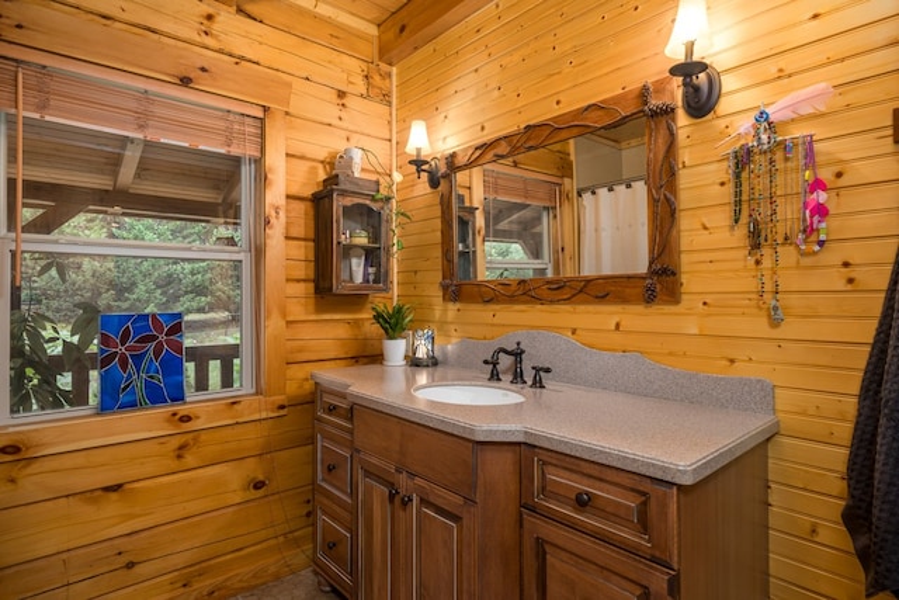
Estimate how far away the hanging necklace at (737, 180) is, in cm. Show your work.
Opposite edges: (740, 145), (736, 226)
Real size ≈ 23.8 cm
Size in the image = sqrt((740 - 736)^2 + (226 - 145)^2) = 81 px
Focal length ≈ 490 px
Distance from the camera = focal length * real size / size in the image = 490 * 23.8 / 81 = 144.0 cm
